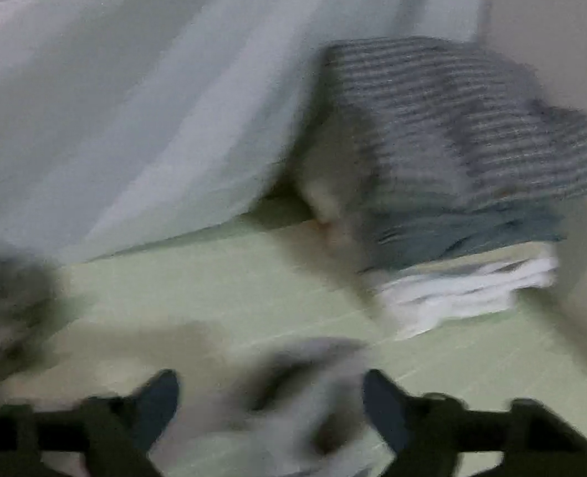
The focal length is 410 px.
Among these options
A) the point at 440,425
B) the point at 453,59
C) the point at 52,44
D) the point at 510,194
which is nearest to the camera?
the point at 440,425

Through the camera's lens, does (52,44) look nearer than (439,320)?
Yes

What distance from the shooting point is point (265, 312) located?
1.322 ft

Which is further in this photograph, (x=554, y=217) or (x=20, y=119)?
(x=554, y=217)

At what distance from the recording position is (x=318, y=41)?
0.44 meters

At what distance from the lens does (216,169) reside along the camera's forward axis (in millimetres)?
472

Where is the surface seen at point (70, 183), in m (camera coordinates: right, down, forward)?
(-0.233, -0.063, 0.388)

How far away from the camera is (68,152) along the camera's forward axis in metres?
0.37

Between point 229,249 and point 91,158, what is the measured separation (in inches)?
7.61

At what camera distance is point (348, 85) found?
43.0cm

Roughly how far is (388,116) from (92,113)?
29.2 centimetres

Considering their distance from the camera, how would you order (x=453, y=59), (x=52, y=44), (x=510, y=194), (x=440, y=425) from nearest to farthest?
1. (x=440, y=425)
2. (x=52, y=44)
3. (x=510, y=194)
4. (x=453, y=59)

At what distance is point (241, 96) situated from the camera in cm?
43.9

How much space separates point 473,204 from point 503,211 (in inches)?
1.71

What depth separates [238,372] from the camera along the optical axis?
1.084 feet

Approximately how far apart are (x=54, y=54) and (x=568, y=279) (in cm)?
71.7

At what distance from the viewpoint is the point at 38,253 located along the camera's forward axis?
407 millimetres

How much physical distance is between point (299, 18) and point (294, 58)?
4.8 cm

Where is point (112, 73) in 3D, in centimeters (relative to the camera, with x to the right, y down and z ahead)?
(-17.0, -16.2, 34.8)

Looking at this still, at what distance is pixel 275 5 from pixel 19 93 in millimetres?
270

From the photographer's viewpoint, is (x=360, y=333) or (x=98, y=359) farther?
(x=360, y=333)

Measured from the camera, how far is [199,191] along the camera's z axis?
47.5 cm

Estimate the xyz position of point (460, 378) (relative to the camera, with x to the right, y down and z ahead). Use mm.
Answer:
(167, 134, 368)
